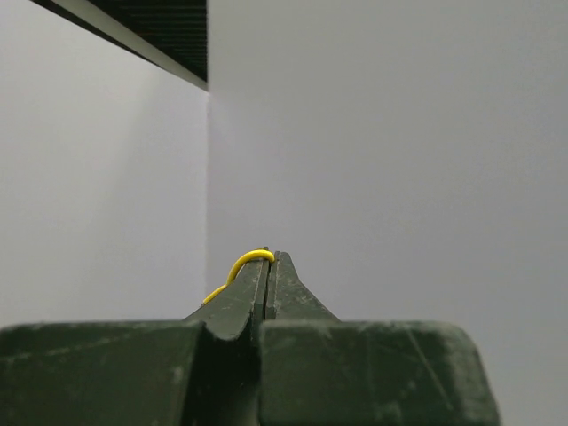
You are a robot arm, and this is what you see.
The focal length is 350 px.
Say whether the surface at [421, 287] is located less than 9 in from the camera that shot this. No
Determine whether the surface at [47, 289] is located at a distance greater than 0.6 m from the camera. No
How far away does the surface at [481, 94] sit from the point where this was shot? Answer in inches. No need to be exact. Roughly 20 in
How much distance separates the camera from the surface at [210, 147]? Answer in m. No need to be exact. Roughly 0.69 m
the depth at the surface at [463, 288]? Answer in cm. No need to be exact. Roughly 56 cm
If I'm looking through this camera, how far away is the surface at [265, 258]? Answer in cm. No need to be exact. Roughly 13 cm
